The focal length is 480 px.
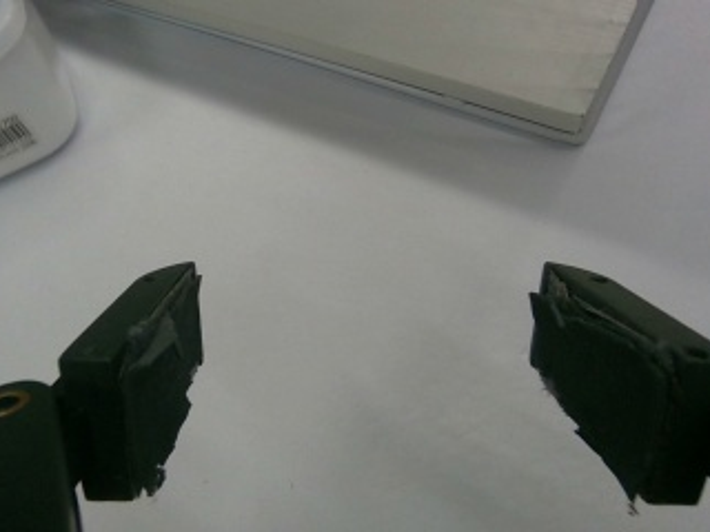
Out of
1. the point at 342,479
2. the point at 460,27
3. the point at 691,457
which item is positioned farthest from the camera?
the point at 460,27

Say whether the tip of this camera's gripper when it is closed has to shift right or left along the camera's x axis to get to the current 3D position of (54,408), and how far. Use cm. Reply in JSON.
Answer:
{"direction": "left", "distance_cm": 4.2}

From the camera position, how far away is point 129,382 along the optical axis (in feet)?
0.21

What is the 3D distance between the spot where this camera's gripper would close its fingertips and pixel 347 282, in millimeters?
75

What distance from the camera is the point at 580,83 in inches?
8.38

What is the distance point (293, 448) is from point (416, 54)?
0.18 m

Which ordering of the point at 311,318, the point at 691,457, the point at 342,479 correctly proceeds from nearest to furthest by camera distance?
the point at 691,457 → the point at 342,479 → the point at 311,318

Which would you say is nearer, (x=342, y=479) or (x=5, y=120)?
(x=342, y=479)

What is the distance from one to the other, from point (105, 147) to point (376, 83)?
0.14 meters

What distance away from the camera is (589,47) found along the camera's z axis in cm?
22.4

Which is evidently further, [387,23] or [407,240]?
[387,23]

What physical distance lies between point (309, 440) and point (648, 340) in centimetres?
11.4

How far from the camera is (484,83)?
0.22m

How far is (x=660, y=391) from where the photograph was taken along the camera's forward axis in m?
0.07

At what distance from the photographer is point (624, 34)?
22.8 centimetres

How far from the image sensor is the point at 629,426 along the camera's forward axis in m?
0.07

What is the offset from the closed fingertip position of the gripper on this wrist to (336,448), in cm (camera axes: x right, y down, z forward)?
(-0.8, 5.3, 4.4)

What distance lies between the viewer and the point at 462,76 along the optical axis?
221mm

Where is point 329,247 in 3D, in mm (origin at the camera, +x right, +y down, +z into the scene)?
(-11, -8, 196)

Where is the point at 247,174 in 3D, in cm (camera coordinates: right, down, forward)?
(-5.0, -4.2, 21.9)

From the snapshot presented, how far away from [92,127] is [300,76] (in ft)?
0.37

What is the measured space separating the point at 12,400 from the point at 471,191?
0.18 m

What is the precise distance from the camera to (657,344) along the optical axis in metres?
0.07

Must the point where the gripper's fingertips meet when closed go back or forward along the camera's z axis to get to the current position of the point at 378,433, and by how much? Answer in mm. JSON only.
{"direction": "forward", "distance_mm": 46}

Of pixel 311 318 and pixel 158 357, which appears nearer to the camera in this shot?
pixel 158 357

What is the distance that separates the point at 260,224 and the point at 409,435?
103 mm

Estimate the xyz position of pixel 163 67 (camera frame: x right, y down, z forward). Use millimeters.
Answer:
(-107, -111, 262)
